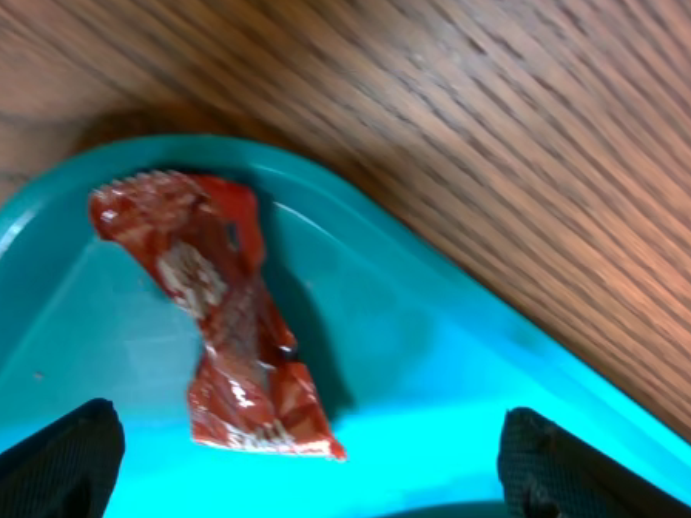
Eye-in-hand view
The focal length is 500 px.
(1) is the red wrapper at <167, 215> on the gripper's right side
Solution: nope
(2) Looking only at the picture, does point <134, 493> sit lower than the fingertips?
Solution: Yep.
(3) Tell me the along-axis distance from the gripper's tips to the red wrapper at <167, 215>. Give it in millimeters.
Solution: 6mm in the pointing direction.
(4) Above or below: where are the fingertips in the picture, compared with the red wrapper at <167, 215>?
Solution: The fingertips appear below the red wrapper at <167, 215> in the picture.
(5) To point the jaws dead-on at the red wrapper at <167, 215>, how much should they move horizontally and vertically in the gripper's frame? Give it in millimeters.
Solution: The gripper should go 23mm to the left and 41mm up.
